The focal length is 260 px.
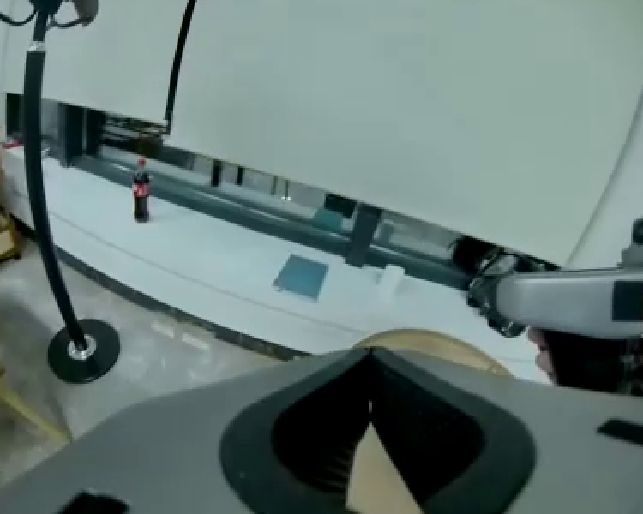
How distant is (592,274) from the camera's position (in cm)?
8.5

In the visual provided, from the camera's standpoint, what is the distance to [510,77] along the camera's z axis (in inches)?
21.97

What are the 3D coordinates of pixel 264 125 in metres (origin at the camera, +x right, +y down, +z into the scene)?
(-0.201, -0.431, 0.802)

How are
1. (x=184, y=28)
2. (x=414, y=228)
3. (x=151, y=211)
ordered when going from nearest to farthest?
(x=184, y=28) < (x=151, y=211) < (x=414, y=228)

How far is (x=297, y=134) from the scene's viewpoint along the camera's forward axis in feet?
2.609

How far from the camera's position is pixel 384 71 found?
0.645 m

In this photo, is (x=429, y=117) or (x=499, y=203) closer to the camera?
(x=429, y=117)

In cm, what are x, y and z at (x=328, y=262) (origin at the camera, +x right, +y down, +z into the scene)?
(2.6, 2.4, 103.6)

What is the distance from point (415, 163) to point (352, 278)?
48.5 centimetres

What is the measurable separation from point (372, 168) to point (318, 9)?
21.50 inches

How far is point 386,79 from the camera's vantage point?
2.154 feet

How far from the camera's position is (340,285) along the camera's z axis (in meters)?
0.940

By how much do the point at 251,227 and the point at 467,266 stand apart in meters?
1.018

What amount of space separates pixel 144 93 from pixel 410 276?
1.329 metres

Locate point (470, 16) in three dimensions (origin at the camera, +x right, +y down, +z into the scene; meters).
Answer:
(0.424, -0.726, 0.495)

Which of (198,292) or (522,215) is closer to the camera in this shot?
(522,215)

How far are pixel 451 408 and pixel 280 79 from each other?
2.985 ft

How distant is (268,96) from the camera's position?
75.3cm

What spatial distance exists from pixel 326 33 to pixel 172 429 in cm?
91.4

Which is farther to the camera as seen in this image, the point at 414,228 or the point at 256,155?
the point at 414,228

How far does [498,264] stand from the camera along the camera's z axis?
91.2cm

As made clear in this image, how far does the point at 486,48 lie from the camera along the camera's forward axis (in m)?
0.534

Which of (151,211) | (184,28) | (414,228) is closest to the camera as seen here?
(184,28)
